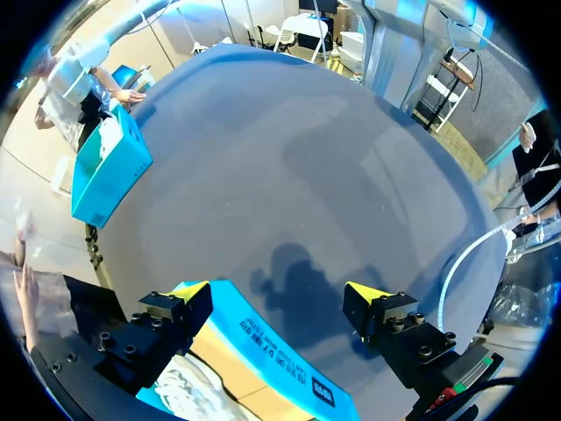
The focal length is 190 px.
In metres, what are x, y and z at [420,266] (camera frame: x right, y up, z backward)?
(0.286, -0.104, -0.284)

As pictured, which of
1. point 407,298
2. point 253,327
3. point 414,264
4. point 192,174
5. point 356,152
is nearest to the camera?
point 407,298

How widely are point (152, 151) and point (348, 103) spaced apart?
602mm

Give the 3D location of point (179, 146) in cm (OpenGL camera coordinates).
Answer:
(-28.1, 19.3, -44.4)

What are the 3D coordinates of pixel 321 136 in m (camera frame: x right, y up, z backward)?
(0.098, 0.181, -0.395)

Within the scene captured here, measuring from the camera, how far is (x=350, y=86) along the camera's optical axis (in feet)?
1.464

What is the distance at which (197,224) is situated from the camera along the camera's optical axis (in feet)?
1.197

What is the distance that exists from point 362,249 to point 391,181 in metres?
0.167

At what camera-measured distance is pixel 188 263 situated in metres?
0.341

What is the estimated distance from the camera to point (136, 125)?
0.506 metres

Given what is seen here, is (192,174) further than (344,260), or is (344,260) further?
(192,174)

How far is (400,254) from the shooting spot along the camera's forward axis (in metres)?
0.299

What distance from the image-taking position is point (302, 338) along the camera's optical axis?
27.6 centimetres

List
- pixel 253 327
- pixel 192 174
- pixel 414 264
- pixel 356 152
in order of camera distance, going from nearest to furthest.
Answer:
pixel 253 327
pixel 414 264
pixel 356 152
pixel 192 174

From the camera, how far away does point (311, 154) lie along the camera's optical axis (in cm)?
38.2

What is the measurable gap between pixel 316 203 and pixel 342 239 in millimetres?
83

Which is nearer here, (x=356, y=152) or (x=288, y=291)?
(x=288, y=291)

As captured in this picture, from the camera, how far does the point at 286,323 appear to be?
0.948 ft

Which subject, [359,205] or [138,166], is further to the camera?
[138,166]

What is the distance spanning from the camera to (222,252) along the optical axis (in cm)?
34.1

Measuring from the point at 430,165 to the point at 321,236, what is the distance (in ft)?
1.159

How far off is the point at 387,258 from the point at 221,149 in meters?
0.437

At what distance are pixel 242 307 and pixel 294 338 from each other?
11.2cm
